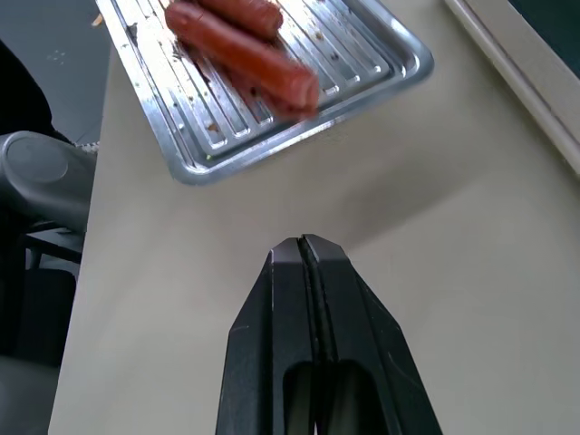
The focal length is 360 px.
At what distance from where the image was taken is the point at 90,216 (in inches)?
7.94

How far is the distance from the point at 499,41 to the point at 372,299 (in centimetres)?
17.1

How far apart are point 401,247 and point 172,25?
0.595 ft

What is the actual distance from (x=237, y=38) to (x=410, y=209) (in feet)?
0.425

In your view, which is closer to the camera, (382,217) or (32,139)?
(382,217)

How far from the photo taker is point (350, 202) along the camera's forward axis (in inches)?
7.37

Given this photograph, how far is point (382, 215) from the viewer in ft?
0.600

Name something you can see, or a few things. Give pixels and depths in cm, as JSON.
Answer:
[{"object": "tray", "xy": [217, 135], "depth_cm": 18.6}]

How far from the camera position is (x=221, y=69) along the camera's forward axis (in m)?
0.204

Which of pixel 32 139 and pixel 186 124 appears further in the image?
pixel 32 139

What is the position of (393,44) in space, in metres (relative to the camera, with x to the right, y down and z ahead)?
(0.059, -0.095, 0.195)

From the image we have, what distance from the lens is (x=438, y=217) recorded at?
18.0 centimetres

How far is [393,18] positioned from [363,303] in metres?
0.190

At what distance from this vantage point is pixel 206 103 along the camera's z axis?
19.5 centimetres

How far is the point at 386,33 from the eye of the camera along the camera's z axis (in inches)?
7.80

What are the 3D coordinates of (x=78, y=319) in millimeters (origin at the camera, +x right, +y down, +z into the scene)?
(-103, 51, 176)

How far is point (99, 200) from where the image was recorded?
204 millimetres
